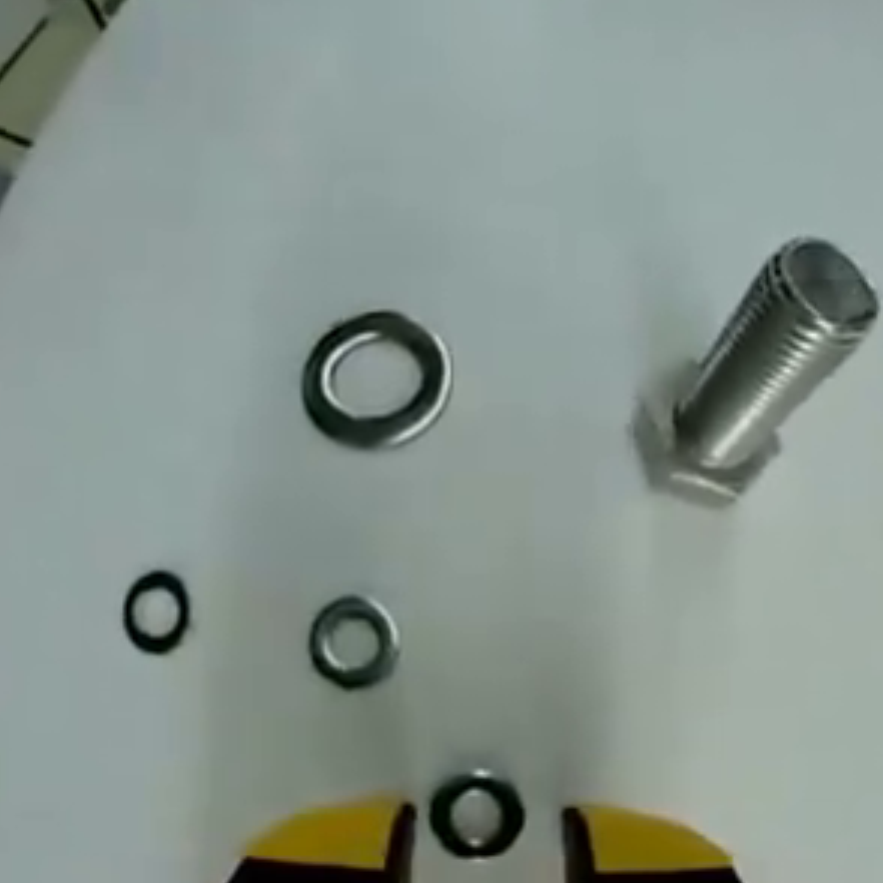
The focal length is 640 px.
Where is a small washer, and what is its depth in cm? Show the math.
Pixel: (352, 638)
Opposite edges: (352, 596), (352, 689)
Span in pixels = 689 - 596 = 93 px
Actual span ~ 1.9 cm
Depth = focal length * actual span / span in pixels = 640 * 1.9 / 93 = 13.1 cm
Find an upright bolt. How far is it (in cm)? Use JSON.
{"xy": [767, 367], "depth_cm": 9.1}
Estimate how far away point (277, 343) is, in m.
0.15
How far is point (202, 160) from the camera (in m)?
0.17
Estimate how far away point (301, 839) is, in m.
0.08
